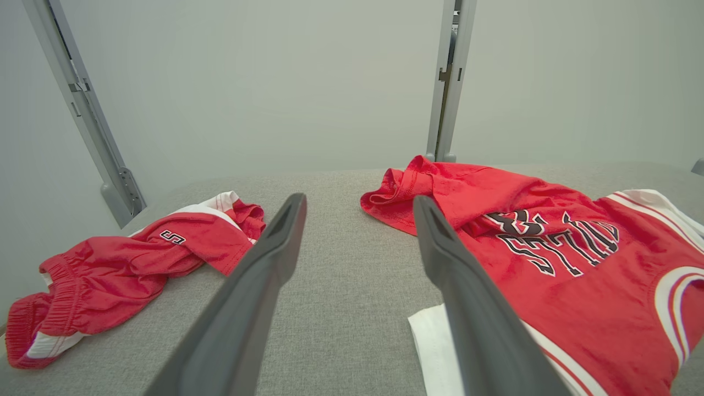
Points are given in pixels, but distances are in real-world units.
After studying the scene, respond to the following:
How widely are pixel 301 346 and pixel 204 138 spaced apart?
774mm

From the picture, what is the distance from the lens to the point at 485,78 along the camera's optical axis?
0.771 meters

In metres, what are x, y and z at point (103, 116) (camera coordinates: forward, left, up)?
(0.760, 0.725, 0.211)

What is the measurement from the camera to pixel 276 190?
1.426 ft

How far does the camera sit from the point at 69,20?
637mm

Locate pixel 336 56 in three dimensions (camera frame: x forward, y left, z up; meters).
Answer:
(0.727, 0.041, 0.358)

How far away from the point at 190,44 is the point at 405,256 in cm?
76.9

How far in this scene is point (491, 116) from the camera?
32.60 inches

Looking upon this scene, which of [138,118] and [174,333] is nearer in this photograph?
[174,333]

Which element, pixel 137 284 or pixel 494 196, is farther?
pixel 494 196

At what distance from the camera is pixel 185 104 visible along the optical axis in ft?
2.502

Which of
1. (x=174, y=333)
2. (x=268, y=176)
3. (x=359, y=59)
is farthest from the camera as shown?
(x=359, y=59)

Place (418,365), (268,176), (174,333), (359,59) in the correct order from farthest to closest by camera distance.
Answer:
(359,59), (268,176), (174,333), (418,365)

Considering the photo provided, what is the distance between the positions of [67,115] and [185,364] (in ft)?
2.872

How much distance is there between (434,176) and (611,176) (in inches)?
14.95

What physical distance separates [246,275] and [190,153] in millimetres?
913

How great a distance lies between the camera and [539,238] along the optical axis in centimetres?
30.9

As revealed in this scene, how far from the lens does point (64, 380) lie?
7.71 inches

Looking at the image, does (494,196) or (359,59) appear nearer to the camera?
(494,196)

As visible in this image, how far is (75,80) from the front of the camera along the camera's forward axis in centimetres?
67.9

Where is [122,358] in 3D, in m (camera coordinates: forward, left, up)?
(0.209, 0.188, -0.140)

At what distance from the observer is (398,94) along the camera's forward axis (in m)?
0.786

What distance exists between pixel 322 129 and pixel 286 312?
650 mm
